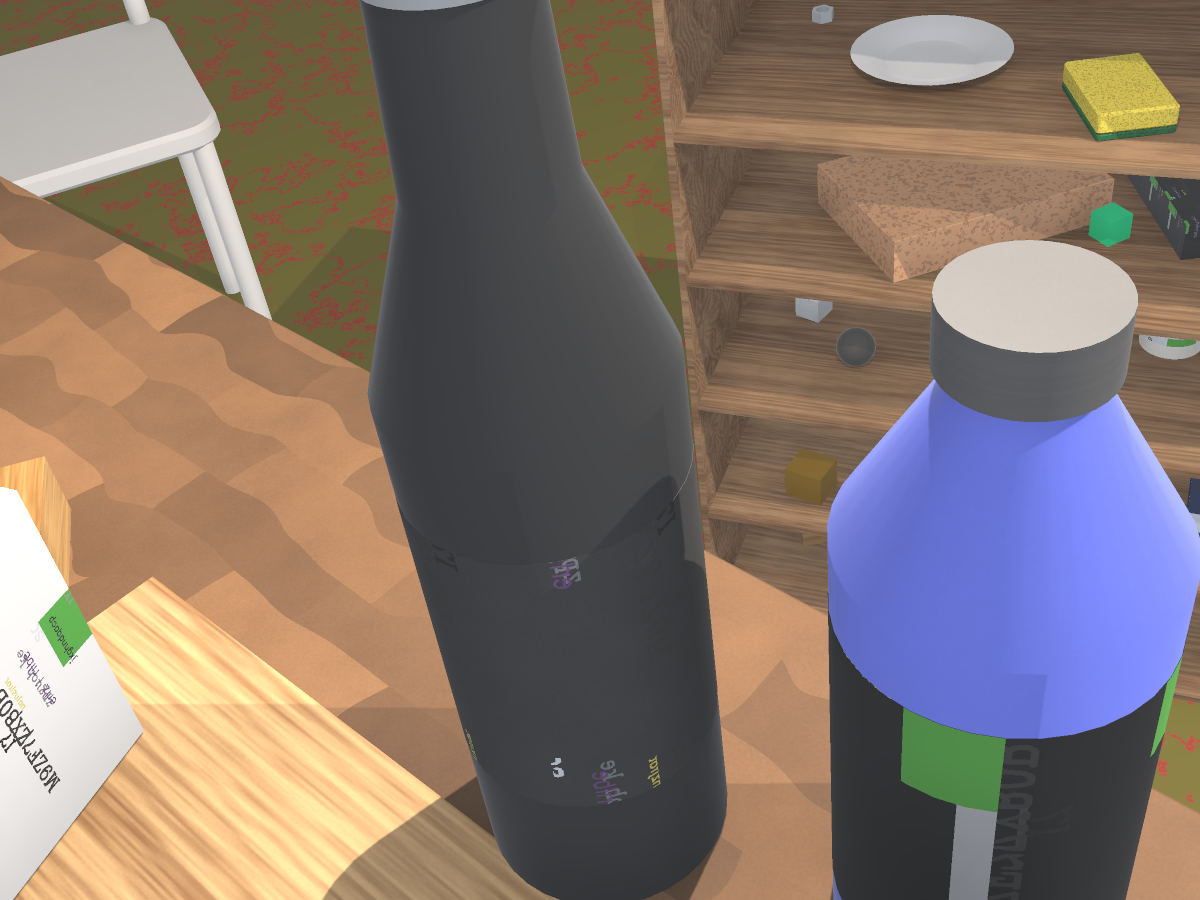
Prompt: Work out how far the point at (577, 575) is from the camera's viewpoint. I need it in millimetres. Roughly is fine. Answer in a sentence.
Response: The photo places the point at (577, 575) at a depth of 255mm.

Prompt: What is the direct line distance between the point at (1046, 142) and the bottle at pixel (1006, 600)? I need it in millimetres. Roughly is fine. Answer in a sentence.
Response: A straight line from the point at (1046, 142) to the bottle at pixel (1006, 600) would be 987mm long.

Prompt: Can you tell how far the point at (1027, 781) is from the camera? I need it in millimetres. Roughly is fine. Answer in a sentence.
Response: The point at (1027, 781) is at a depth of 237mm.

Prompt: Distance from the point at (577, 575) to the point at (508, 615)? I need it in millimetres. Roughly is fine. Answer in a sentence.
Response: The distance of the point at (508, 615) from the point at (577, 575) is about 17mm.

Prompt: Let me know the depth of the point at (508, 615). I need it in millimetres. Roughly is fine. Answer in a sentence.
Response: The distance between the lens and the point at (508, 615) is 262mm.

